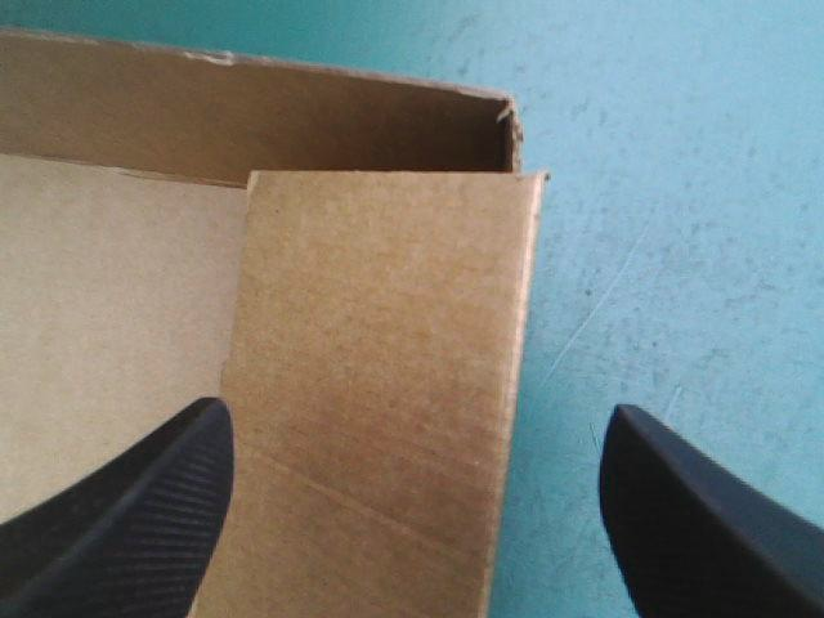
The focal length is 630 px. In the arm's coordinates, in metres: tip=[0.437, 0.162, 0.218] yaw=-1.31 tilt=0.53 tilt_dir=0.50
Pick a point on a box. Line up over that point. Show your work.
Box: at (292, 241)
Where the gripper would land: (426, 438)
Gap right in the image ≈ -0.041 m
Gap up in the image ≈ 0.050 m
Image right, in the arm's axes = (cos(yaw), sin(yaw)) = (cos(-1.31), sin(-1.31)) = (0.258, -0.966)
Image up, in the arm's axes = (-sin(yaw), cos(yaw)) = (0.966, 0.258)
Move = gap right * image right + gap up * image up = -0.041 * (0.258, -0.966) + 0.050 * (0.966, 0.258) = (0.038, 0.053) m
Target = tip + move = (0.437, 0.162) + (0.038, 0.053) = (0.475, 0.215) m
Length of the move = sqrt(0.038^2 + 0.053^2) = 0.065 m
Already lined up (within 0.02 m)? 0.065 >= 0.02, so no
